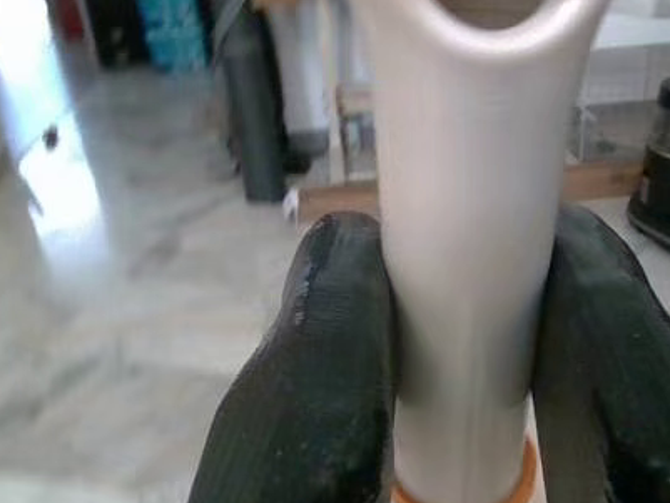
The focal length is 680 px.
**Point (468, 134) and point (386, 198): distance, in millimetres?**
16

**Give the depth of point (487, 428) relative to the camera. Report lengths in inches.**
3.7

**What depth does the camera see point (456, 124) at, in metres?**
0.065

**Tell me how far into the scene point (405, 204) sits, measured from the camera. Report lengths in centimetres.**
7.5

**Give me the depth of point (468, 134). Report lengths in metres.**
0.065

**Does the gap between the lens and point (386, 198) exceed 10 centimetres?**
No.

